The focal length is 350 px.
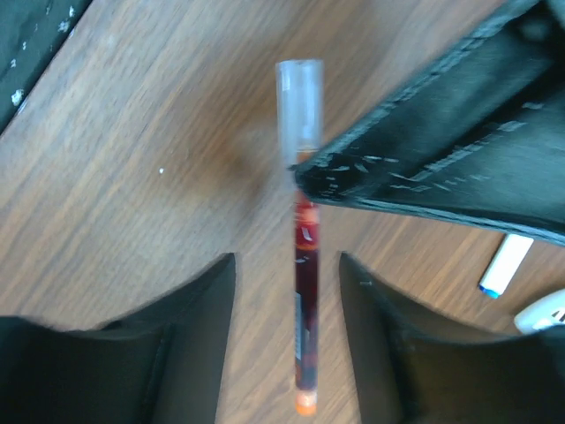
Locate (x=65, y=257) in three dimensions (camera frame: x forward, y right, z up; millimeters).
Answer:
(199, -130, -23)

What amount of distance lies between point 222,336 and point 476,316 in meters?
0.312

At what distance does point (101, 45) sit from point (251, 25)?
3.01 inches

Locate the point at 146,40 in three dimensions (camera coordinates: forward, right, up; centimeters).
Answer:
(17.5, -7.2, 9.0)

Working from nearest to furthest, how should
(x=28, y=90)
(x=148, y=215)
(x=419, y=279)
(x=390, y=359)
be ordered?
(x=390, y=359)
(x=28, y=90)
(x=148, y=215)
(x=419, y=279)

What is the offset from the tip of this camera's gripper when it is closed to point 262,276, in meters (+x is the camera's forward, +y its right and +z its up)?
(0.097, -0.018, -0.023)

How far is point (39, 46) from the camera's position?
160 mm

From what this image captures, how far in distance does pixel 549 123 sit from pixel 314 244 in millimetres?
77

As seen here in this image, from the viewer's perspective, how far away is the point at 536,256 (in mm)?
339

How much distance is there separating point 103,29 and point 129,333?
165 mm

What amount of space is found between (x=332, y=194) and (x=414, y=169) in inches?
1.04

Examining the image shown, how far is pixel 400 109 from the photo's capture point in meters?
0.097

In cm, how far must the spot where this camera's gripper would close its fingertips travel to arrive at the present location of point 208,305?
5.8

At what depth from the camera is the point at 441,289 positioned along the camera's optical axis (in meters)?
0.311

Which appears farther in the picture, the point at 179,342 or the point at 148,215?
the point at 148,215

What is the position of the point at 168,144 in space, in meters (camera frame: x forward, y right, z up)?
(0.195, -0.069, 0.041)

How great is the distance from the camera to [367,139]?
0.103m

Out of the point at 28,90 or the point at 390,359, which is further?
the point at 28,90

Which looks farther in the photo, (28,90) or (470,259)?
(470,259)

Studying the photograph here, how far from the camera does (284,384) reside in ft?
0.952

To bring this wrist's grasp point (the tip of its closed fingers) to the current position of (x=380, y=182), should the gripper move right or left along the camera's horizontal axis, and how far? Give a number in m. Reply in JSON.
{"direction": "right", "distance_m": 0.029}

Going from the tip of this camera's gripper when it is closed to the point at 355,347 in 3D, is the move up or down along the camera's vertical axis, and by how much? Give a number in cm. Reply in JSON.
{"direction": "down", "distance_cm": 2.2}

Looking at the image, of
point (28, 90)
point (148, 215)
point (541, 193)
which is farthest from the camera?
point (148, 215)

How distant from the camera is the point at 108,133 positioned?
7.25 inches

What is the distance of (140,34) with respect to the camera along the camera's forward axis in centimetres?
17.3

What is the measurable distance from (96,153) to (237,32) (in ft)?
0.328

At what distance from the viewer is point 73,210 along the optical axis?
19.2 centimetres
